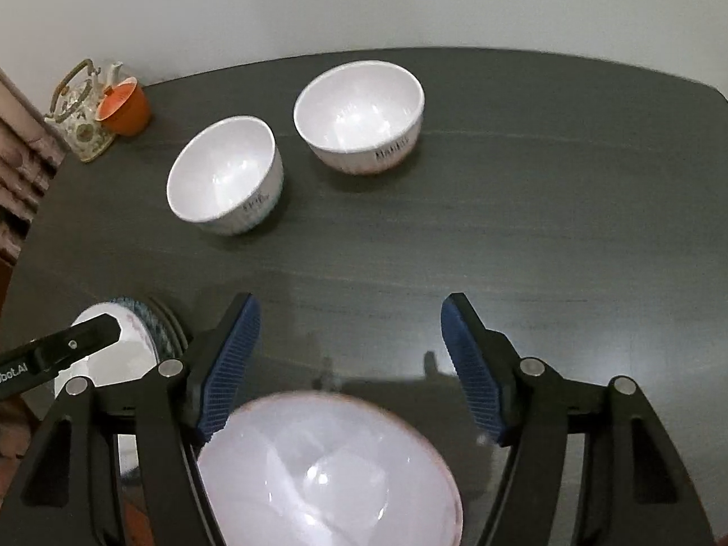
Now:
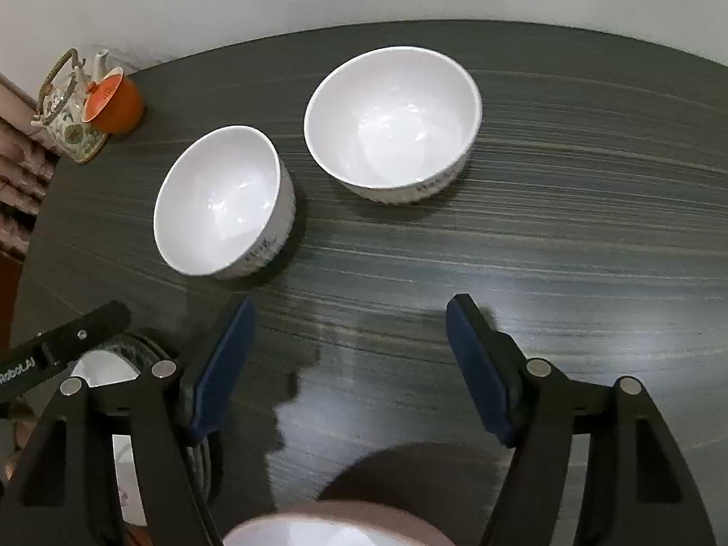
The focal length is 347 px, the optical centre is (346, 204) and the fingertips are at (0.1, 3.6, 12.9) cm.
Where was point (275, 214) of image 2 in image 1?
[269, 176]
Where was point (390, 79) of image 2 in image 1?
[360, 84]
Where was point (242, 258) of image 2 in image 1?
[241, 206]
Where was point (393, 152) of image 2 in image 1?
[360, 140]
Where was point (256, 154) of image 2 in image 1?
[256, 136]
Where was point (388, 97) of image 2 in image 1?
[358, 99]
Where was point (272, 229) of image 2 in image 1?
[266, 186]
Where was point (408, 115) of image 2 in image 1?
[372, 114]
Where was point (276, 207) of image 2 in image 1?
[270, 171]
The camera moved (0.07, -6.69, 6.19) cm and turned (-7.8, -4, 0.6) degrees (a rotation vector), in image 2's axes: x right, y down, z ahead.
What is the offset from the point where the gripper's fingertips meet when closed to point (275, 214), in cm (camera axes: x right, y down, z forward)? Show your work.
Match in image 1: (269, 176)
Lens distortion: small
Corrected for the turn = (269, 176) rotated by (7.8, 4, -0.6) degrees = (292, 129)
Shift in y = 129 - 214 = -85 px
Pixels from centre = 129 - 204 = -75 px
Depth = (focal length * move down - pixels from centre * move ahead) / shift = (347 * (-6.69) - (-75) * 6.19) / (-85) = (-2321.43 - (-464.25)) / (-85) = -1857.18 / (-85) = 21.8 cm
Right of the camera = (x - centre x) * depth / focal length = (275 - 346) * 21.8 / 347 = -4.5 cm
Down from the camera = (y - centre y) * depth / focal length = (214 - 204) * 21.8 / 347 = 0.6 cm
Offset = (right, down, depth) - fingertips = (-4.5, 0.6, 21.8) - (0.1, 3.6, 12.9) = (-4.6, -3.0, 8.9) cm
Between the fingers? no
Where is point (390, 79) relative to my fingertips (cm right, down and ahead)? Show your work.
Match in image 1: (360, 84)
Lens distortion: small
Corrected for the turn = (360, 84) rotated by (7.8, 4, -0.6) degrees = (384, 27)
Shift in y = 27 - 79 = -52 px
Pixels from centre = 27 - 204 = -177 px
Depth = (focal length * move down - pixels from centre * move ahead) / shift = (347 * (-6.69) - (-177) * 6.19) / (-52) = (-2321.43 - (-1095.63)) / (-52) = -1225.8 / (-52) = 23.6 cm
Right of the camera ≈ 3.1 cm
Down from the camera ≈ -8.9 cm
Offset = (right, down, depth) - fingertips = (3.1, -8.9, 23.6) - (0.1, 3.6, 12.9) = (3.0, -12.5, 10.7) cm
Between the fingers? no
